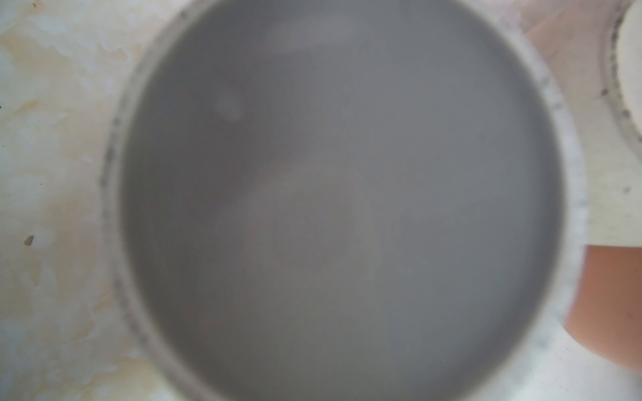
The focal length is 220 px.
estimated depth of the spot at pixel (58, 152) (centimetres) = 15.0
farther item, the spot at pixel (140, 364) vs the spot at pixel (64, 22) = spot at pixel (64, 22)
the spot at pixel (73, 330)-the spot at pixel (93, 66) closer to camera = spot at pixel (73, 330)
